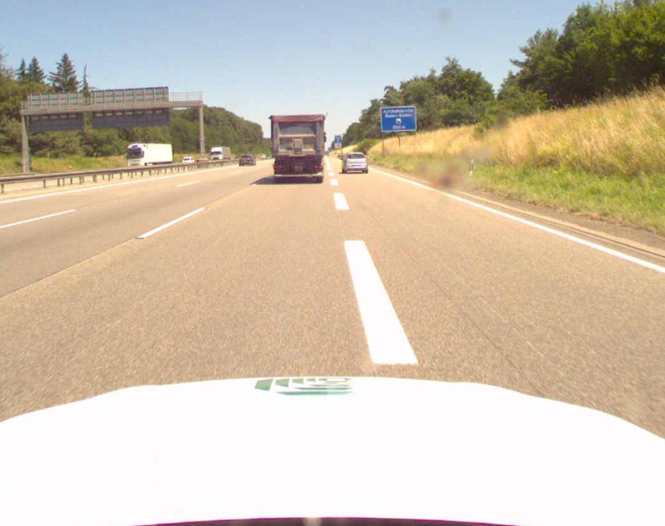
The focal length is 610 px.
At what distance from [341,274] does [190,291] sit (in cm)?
195

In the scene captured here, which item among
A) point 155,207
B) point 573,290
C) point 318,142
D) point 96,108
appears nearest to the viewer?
point 573,290

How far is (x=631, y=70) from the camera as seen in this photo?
42.0 metres

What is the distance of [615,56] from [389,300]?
4463 cm

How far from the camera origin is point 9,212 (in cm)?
1659

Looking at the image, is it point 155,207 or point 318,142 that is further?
point 318,142

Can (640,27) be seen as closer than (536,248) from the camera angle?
No

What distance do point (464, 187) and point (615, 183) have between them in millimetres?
9205

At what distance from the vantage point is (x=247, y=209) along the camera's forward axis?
1653 cm

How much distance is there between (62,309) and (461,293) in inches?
162

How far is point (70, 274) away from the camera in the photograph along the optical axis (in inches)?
307

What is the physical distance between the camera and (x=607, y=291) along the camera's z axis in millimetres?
6804

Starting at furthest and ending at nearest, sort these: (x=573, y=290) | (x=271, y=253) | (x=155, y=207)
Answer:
(x=155, y=207)
(x=271, y=253)
(x=573, y=290)

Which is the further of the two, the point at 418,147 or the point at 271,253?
the point at 418,147

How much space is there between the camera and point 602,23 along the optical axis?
4822 centimetres

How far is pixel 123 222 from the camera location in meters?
13.9

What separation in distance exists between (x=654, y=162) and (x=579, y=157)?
4.64m

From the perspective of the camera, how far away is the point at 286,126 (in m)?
27.6

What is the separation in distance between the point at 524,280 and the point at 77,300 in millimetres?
4984

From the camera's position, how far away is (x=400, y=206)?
16.9 meters

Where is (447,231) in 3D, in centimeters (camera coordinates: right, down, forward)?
(213, -64, 1171)

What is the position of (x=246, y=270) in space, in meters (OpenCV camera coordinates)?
(-1.14, 0.07, 8.07)

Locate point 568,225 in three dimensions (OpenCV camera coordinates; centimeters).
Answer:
(459, -79, 1237)
